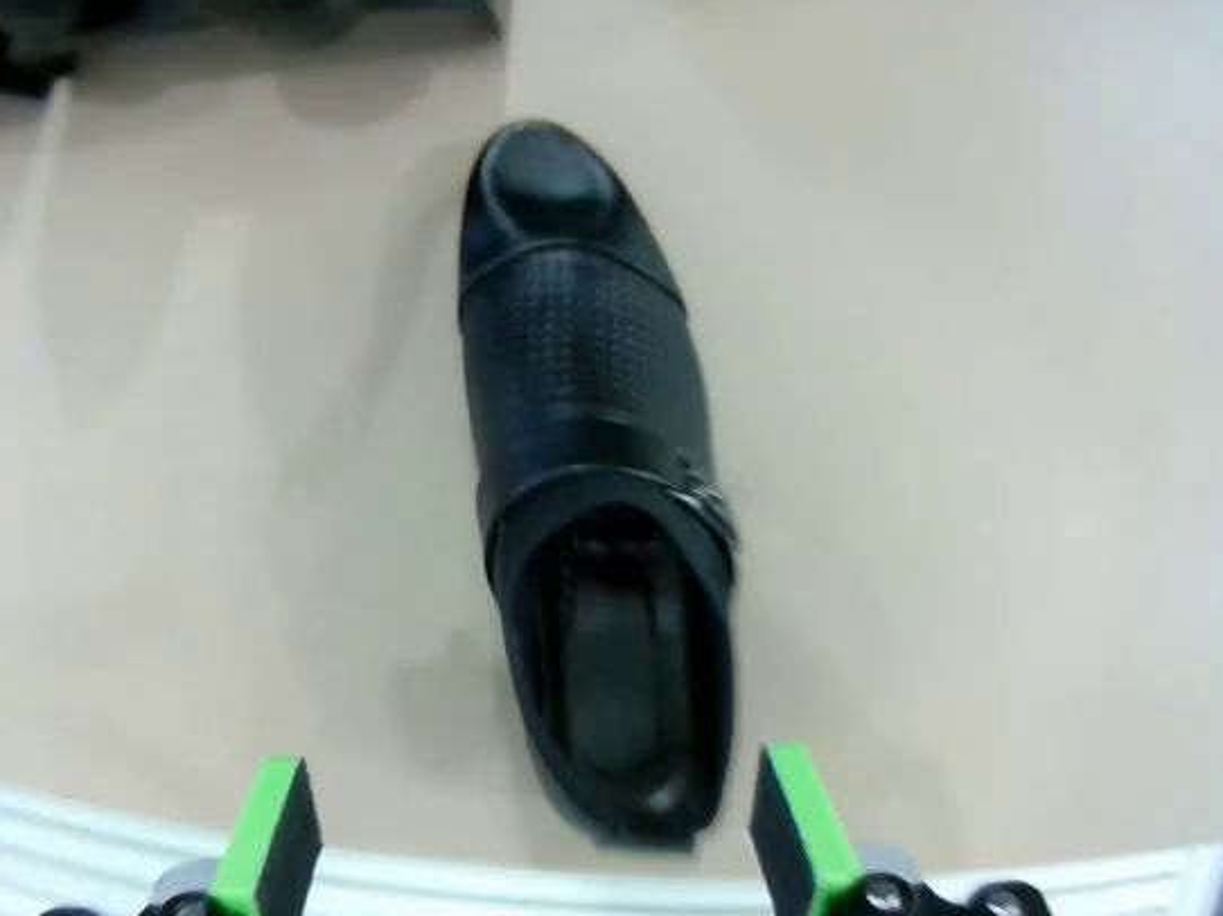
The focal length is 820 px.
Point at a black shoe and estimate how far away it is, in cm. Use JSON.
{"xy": [592, 589], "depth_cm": 24.1}
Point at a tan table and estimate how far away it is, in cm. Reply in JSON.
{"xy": [975, 316], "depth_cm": 31.3}
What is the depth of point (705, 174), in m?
0.315
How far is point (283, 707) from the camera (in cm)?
32.6
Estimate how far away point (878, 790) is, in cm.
31.8
